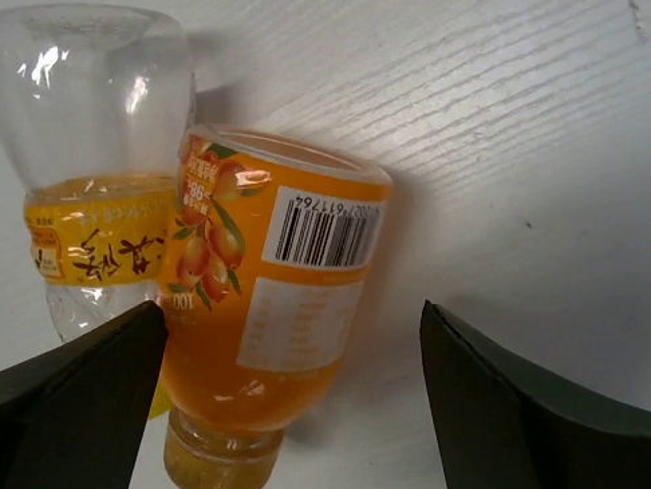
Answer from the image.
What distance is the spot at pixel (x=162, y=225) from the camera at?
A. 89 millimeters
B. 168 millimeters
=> B
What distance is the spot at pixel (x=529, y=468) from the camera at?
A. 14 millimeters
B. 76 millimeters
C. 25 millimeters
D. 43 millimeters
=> B
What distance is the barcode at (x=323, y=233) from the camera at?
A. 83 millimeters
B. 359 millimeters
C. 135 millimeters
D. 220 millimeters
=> C
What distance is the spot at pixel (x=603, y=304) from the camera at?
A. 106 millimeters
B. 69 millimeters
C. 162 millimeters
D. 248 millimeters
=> C
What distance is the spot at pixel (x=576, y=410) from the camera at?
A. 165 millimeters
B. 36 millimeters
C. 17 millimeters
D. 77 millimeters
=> D
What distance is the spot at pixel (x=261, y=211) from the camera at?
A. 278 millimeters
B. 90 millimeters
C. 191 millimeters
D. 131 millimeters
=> D
